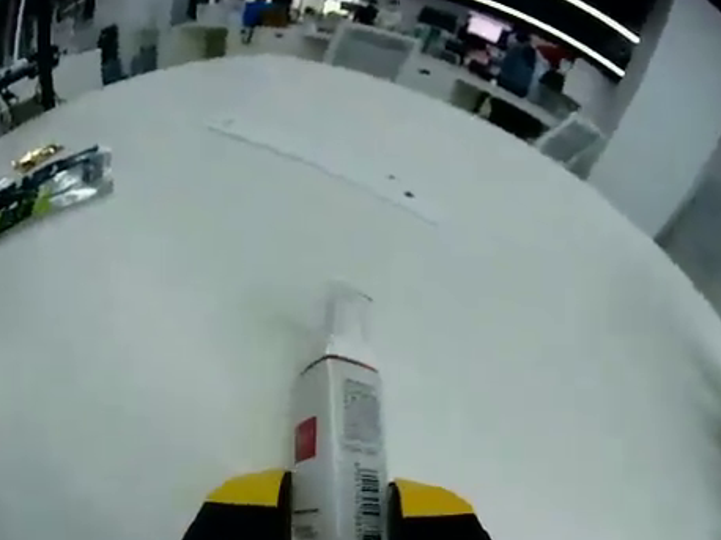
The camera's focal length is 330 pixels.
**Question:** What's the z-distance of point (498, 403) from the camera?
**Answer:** 0.16 m

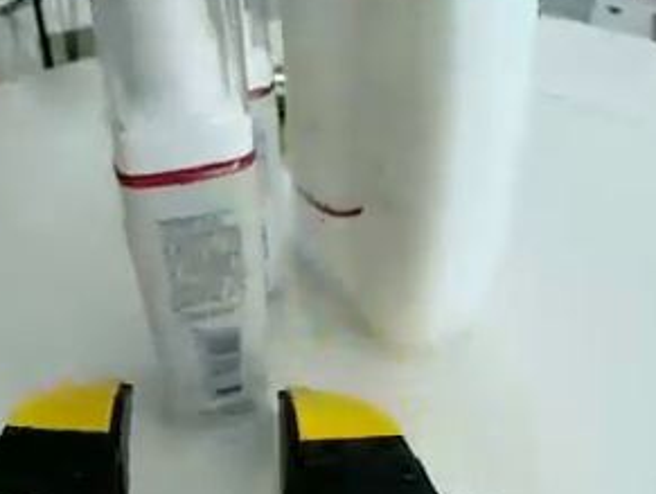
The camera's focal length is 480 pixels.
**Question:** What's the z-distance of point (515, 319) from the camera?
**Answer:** 0.17 m

